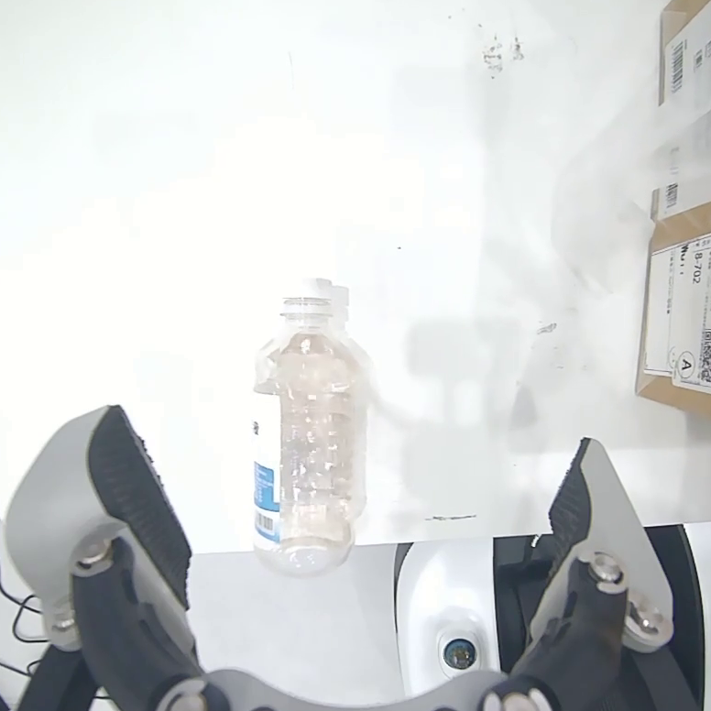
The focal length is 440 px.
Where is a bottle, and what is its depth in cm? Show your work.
Position in the image: (307, 385)
Opposite edges: (303, 575), (310, 281)
Size in pixels = √((310 - 303)² + (575 - 281)²) = 294 px
Actual size ≈ 18.9 cm
Distance = focal length × actual size / size in pixels = 440 × 18.9 / 294 = 28.3 cm
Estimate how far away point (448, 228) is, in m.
0.279
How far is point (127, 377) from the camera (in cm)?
31.4
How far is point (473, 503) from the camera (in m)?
0.314
